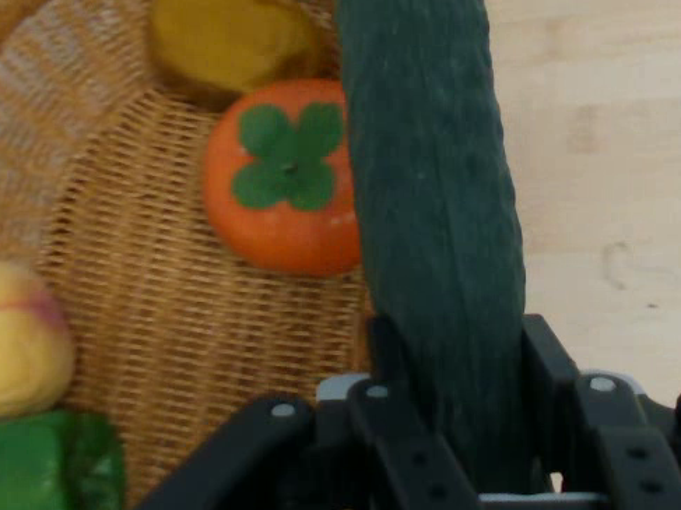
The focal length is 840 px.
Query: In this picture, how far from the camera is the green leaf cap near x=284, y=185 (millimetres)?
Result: 345 mm
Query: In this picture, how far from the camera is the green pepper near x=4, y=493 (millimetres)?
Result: 334 mm
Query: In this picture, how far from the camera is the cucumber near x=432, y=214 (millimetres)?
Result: 178 mm
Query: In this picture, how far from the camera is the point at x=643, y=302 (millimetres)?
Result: 367 mm
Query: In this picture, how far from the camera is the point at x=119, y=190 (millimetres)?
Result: 436 mm
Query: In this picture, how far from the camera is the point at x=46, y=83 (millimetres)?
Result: 436 mm
